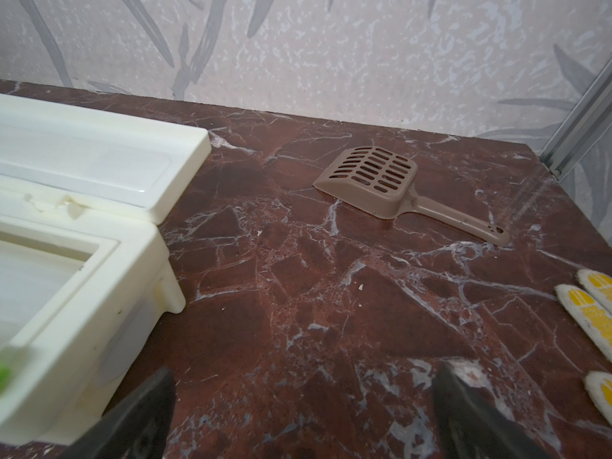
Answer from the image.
Lateral offset, tool tip to the brown scoop seen at (376, 183)? No need to be exact.
Right: 7 cm.

up or down in the cam view to aim at the cream dispenser box seen at (62, 277)
Up.

Is the cream dispenser box seen at (62, 277) leftward or rightward of the gripper?
Left.

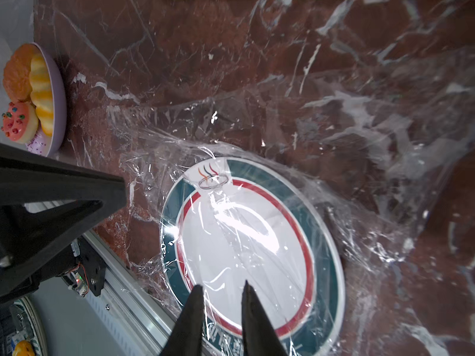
Lateral offset, tool tip to the plastic wrap seen at (359, 132)? No need to be exact.
Right: 9 cm.

up or down in the cam view to aim at the plastic wrap seen at (359, 132)
Up.

